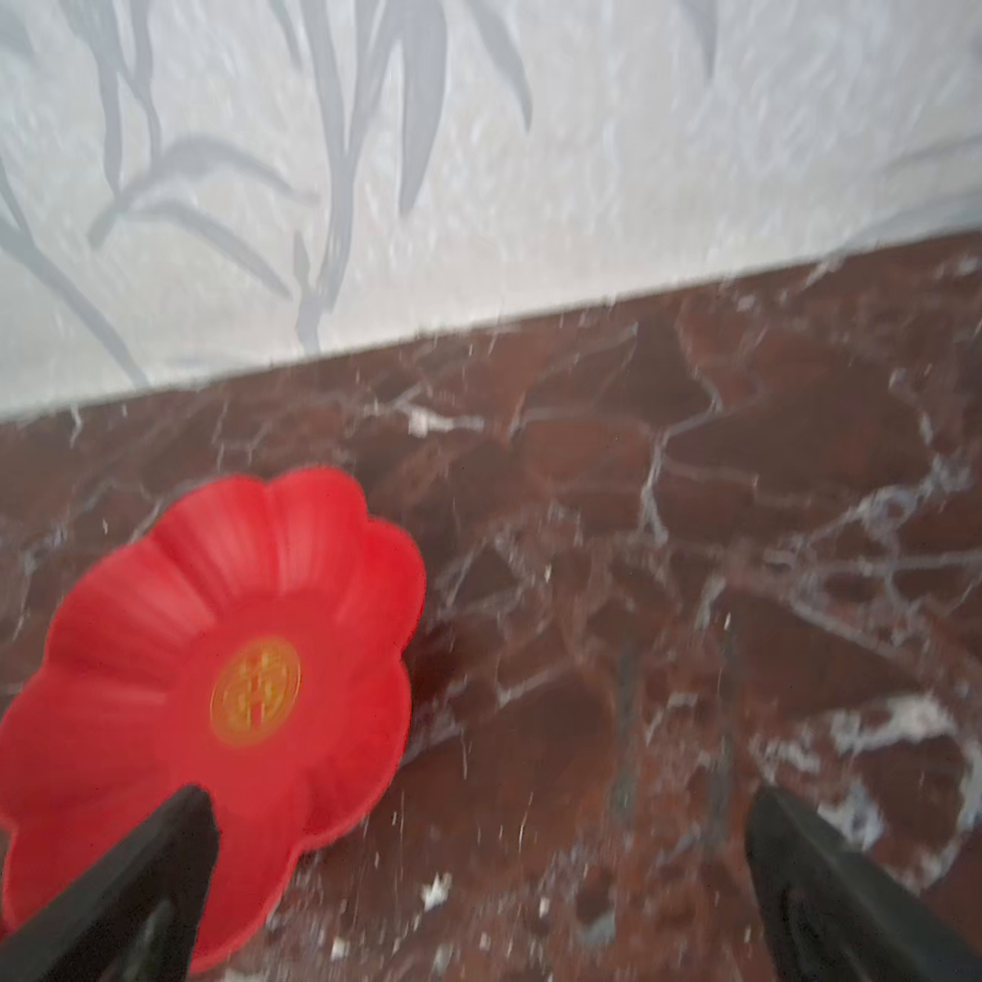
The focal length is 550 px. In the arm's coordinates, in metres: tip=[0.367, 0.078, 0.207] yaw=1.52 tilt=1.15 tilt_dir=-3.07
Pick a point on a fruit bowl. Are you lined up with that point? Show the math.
Fruit bowl: pixel (116, 648)
Spot straight below the gripper: (584, 900)
Gap right in the image ≈ -0.278 m
Gap up in the image ≈ 0.129 m
Image right, in the arm's axes = (cos(yaw), sin(yaw)) = (cos(1.52), sin(1.52)) = (0.051, 0.999)
Image up, in the arm's axes = (-sin(yaw), cos(yaw)) = (-0.999, 0.051)
Move = gap right × image right + gap up × image up = -0.278 × (0.051, 0.999) + 0.129 × (-0.999, 0.051) = (-0.143, -0.271) m
Goal = tip + move = (0.367, 0.078) + (-0.143, -0.271) = (0.224, -0.193) m
Distance to move = √((-0.143)² + (-0.271)²) = 0.306 m
Lined up (within 0.02 m)? 0.306 ≥ 0.02, so no
